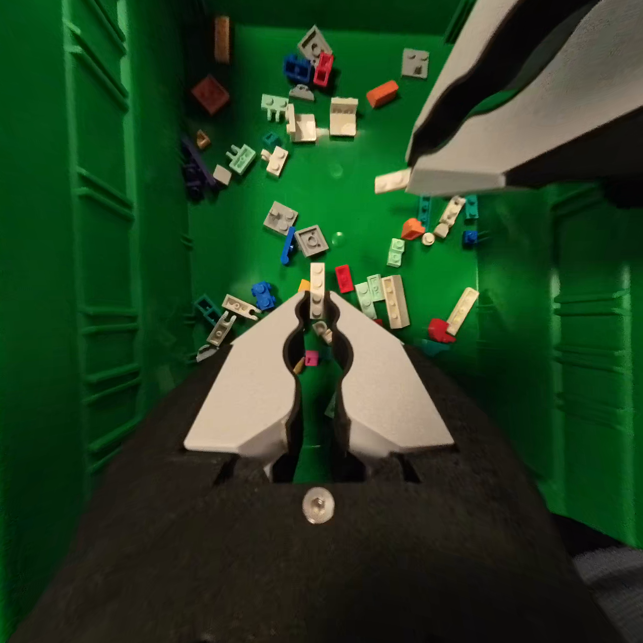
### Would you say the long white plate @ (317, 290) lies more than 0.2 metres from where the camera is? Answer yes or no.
no

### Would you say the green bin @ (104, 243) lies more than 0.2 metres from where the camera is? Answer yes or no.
no

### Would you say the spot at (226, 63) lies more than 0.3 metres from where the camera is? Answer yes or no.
no

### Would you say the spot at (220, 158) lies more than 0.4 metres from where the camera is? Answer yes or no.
no

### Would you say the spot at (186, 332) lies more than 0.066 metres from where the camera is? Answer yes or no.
yes

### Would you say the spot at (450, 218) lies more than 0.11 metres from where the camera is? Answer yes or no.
yes

